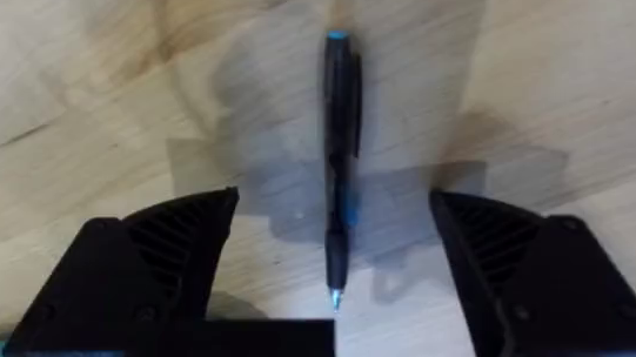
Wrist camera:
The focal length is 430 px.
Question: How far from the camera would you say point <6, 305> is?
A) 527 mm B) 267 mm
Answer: B

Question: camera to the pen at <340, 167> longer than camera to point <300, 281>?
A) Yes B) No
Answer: B

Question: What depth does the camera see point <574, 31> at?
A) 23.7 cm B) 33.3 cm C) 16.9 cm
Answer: C

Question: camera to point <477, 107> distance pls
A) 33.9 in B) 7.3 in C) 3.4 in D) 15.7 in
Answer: B

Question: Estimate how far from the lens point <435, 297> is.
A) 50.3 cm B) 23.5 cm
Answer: B

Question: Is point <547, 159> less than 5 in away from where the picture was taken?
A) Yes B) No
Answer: B

